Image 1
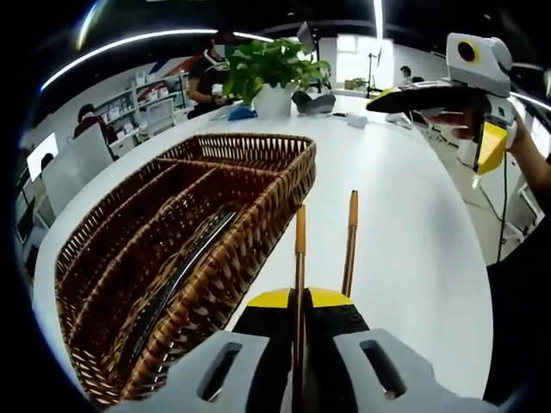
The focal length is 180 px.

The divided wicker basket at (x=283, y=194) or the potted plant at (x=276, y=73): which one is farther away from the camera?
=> The potted plant
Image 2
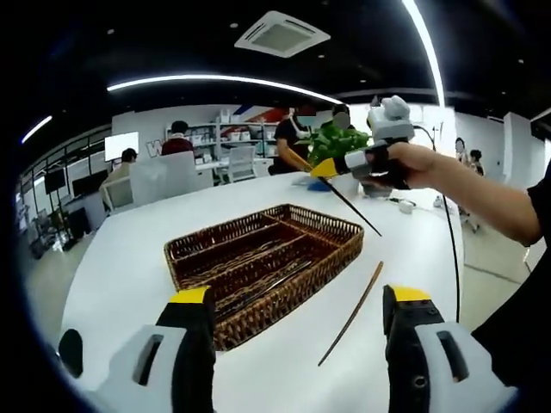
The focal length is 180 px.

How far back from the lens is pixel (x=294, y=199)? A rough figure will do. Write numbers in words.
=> Seven hundred thirty-nine millimetres
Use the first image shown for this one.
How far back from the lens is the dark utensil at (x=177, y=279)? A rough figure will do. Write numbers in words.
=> One hundred twenty-two millimetres
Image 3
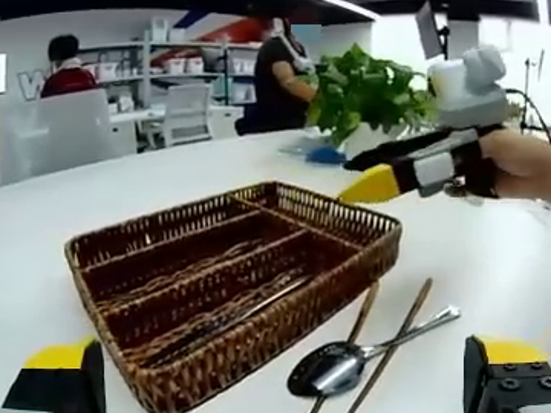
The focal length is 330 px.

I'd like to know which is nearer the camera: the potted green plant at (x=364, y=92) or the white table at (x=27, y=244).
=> The white table
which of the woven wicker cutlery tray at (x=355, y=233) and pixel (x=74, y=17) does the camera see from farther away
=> Pixel (x=74, y=17)
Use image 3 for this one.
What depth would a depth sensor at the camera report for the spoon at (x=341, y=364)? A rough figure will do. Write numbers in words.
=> Two hundred thirty-three millimetres
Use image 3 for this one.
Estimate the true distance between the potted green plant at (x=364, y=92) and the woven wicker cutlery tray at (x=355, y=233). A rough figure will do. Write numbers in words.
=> Three hundred ninety-six millimetres
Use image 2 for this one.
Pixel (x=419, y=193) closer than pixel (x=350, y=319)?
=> No
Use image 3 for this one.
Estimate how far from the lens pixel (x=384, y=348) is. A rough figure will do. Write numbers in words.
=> Two hundred fifty-seven millimetres
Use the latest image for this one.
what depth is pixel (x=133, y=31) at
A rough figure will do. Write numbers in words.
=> Three thousand seven hundred ninety-two millimetres
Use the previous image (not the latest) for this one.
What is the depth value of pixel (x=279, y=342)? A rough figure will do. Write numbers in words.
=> One hundred eighty-one millimetres
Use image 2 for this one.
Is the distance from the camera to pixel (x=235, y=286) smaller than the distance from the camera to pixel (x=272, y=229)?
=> Yes
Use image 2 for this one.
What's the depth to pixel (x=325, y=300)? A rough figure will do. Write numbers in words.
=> Two hundred forty-eight millimetres
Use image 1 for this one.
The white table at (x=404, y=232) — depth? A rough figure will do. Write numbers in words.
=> One hundred sixty-two millimetres
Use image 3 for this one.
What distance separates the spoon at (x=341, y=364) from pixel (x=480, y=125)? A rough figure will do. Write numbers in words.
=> Two hundred thirty-nine millimetres
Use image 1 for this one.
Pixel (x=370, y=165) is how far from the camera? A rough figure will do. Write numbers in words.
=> Two hundred seventy-one millimetres
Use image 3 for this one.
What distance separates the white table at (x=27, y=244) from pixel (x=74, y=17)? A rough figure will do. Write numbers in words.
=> Four thousand five hundred twenty-seven millimetres
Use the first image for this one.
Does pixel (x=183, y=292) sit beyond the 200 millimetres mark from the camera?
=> No
